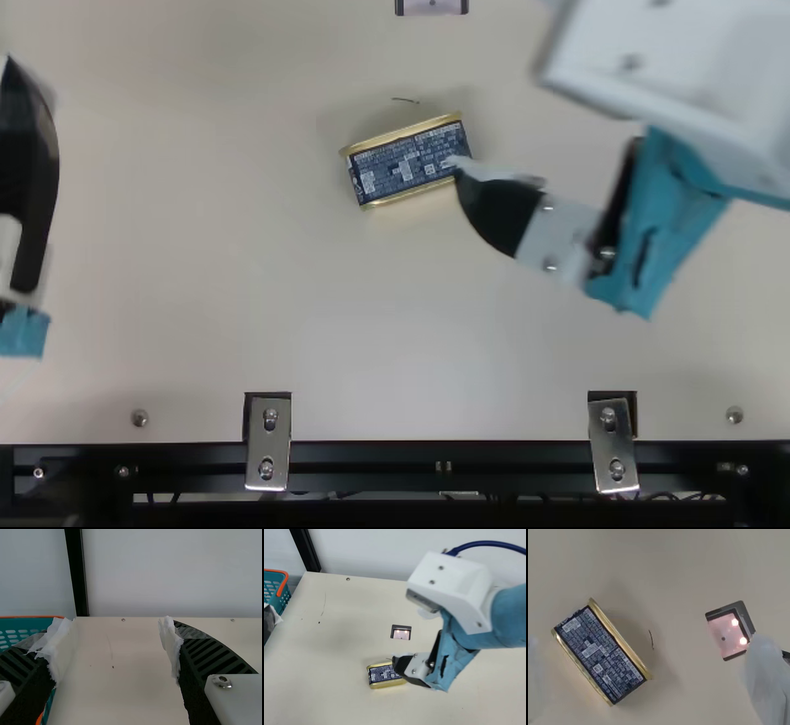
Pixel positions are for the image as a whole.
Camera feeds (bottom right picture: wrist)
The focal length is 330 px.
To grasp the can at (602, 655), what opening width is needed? 5.0 centimeters
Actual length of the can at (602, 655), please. 9.4 centimeters
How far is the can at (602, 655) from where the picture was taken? 31.6 centimeters
